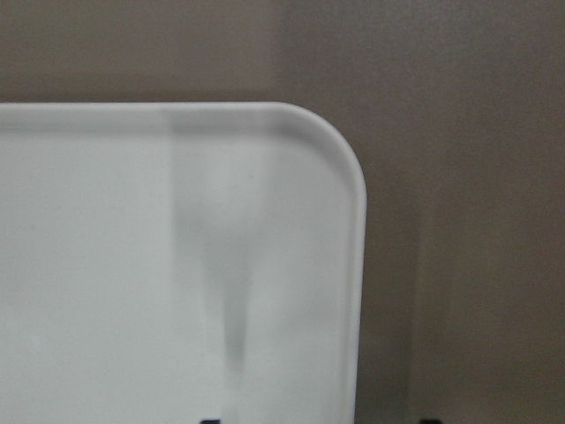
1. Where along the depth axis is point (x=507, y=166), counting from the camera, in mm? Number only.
142
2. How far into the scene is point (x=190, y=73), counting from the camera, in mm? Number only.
164
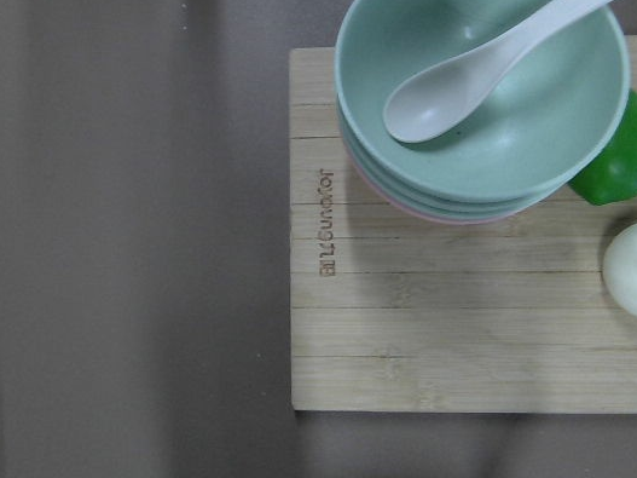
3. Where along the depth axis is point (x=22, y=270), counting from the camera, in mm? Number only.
390
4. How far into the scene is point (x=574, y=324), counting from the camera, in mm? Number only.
350
